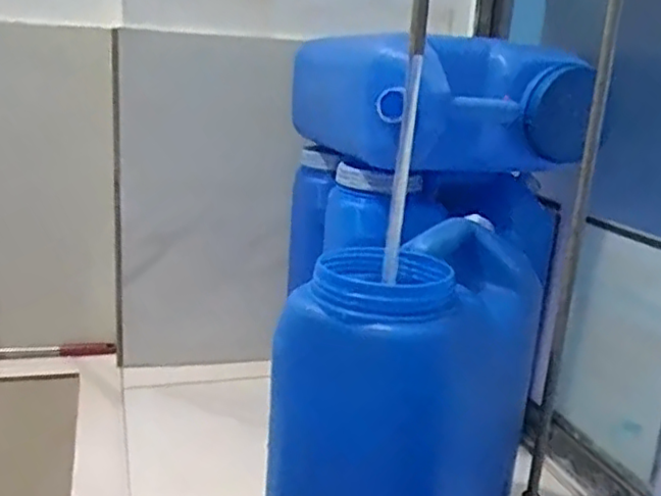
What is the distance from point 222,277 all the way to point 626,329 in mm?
718

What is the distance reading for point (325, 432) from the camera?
0.604 meters

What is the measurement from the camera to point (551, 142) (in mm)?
910

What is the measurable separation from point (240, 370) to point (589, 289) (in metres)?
0.608

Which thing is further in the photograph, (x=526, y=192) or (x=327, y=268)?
(x=526, y=192)

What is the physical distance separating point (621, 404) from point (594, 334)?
100 mm

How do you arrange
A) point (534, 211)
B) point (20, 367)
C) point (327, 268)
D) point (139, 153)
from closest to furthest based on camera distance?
point (327, 268)
point (534, 211)
point (139, 153)
point (20, 367)

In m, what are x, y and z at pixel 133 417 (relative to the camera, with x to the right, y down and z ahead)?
(-0.331, 0.285, 1.158)

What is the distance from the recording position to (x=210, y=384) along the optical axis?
1216 millimetres

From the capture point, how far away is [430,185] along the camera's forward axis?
3.231 feet

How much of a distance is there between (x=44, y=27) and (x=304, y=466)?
0.872 m

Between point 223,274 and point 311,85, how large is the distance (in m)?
0.398

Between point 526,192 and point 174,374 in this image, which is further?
point 174,374

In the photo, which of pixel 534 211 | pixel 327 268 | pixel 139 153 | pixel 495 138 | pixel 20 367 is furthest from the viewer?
pixel 20 367

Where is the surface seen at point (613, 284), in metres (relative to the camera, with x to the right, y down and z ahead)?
(0.372, 0.048, 0.907)

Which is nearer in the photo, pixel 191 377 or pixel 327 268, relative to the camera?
pixel 327 268

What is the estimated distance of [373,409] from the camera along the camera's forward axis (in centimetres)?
59.3

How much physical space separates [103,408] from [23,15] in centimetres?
67.8

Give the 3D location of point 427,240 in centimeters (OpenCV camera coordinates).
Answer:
(9.2, -0.7, 65.5)

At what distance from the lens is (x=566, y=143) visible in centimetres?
91.4

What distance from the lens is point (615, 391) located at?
0.940 m

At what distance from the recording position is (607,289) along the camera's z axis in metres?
0.915

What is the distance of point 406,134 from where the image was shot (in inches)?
21.74
